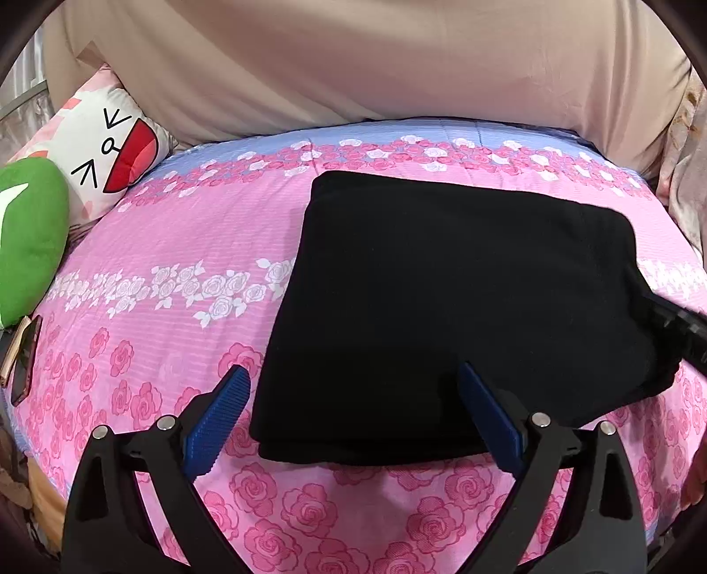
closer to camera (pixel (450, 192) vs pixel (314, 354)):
pixel (314, 354)
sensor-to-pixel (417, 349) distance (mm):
128
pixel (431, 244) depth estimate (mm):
168
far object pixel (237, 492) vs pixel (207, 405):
pixel (237, 492)
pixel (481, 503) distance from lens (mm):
98
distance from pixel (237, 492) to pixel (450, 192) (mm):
259
